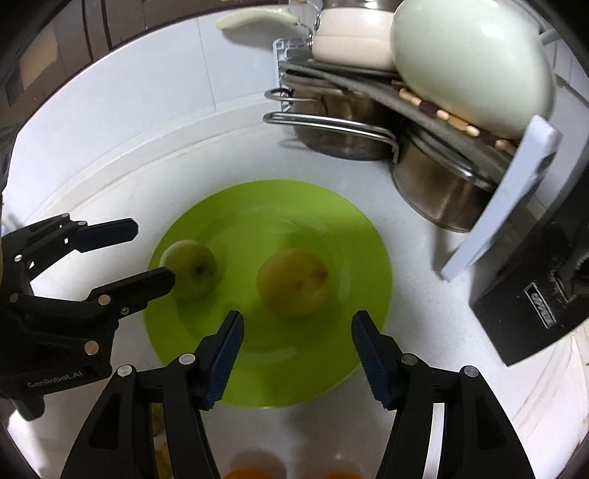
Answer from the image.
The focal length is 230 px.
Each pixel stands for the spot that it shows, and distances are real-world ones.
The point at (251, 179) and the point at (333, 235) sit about 14.3 cm from each other.
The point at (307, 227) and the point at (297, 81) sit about 19.4 cm from each other.
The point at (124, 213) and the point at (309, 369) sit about 32.8 cm from each other.
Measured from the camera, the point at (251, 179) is 28.1 cm away.
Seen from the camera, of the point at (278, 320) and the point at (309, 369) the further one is the point at (278, 320).
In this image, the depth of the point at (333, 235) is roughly 20.9 cm.
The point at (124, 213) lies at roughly 26.7 cm from the camera.
